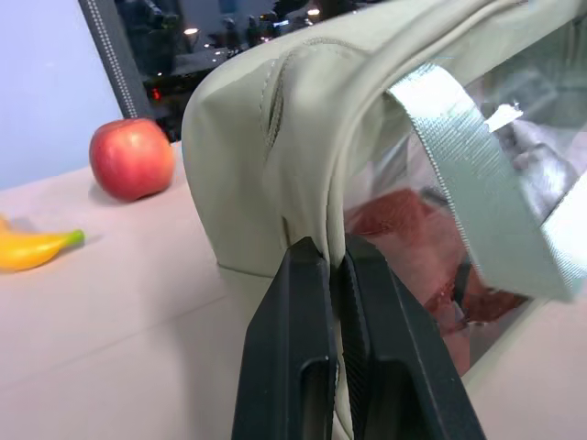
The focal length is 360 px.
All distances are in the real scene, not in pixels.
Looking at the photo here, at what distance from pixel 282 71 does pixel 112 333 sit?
0.201 m

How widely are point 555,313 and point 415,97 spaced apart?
165 mm

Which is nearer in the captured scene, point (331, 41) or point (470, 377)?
point (331, 41)

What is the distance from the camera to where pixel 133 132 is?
37.3cm

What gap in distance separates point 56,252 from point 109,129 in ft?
0.454

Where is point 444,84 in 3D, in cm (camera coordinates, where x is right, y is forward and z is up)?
(3.9, 9.1, 3.5)

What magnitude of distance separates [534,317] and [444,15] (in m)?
0.165

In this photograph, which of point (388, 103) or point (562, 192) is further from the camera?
point (562, 192)

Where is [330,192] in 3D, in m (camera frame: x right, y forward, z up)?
(0.009, 0.082, 0.006)

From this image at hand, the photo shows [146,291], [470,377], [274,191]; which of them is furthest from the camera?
[146,291]

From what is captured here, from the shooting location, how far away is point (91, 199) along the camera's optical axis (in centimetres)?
41.1

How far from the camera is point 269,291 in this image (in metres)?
0.073

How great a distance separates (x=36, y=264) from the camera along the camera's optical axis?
0.993 feet

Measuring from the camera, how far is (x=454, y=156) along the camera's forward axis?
93mm

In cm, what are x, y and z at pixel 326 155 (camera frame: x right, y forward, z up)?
(0.8, 8.2, 1.5)

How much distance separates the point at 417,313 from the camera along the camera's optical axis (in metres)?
0.067

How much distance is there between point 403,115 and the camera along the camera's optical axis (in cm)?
9.5

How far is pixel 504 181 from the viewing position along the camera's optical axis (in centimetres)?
9.6

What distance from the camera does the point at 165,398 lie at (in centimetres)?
18.2

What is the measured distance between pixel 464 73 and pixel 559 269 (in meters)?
0.063

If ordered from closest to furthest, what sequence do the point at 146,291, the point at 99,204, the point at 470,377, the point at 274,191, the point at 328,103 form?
the point at 328,103 < the point at 274,191 < the point at 470,377 < the point at 146,291 < the point at 99,204

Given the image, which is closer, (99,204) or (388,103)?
(388,103)

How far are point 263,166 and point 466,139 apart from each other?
0.060 meters
